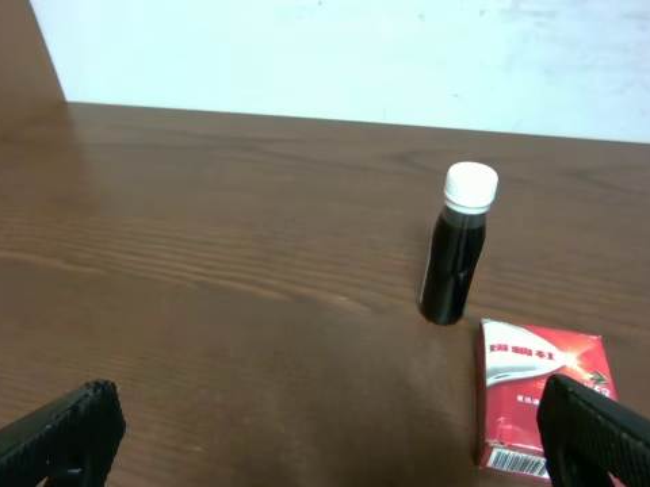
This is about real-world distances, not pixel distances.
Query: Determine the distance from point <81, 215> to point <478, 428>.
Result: 396 millimeters.
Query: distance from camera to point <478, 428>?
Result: 252 millimeters.
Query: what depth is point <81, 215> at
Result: 429 millimeters.
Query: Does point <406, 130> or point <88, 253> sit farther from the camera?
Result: Point <406, 130>.
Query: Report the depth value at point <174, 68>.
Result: 608 millimeters.
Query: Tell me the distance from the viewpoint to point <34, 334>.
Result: 309 millimeters.
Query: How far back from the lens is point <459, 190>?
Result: 255 millimeters.
